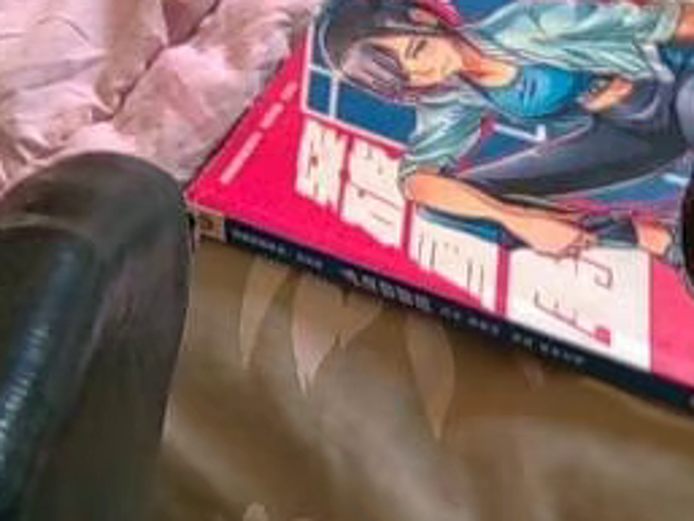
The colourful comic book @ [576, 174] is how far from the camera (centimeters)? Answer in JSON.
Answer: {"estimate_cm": 34.6}
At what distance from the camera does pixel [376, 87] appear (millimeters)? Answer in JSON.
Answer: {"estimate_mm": 379}
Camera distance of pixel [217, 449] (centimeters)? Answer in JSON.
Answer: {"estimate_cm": 33.8}
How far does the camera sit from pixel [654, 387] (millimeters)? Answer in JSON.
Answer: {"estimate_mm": 299}
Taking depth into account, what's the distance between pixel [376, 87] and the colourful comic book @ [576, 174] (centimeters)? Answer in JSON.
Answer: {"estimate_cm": 7.8}
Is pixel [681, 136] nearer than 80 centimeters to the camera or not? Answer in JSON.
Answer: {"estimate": true}
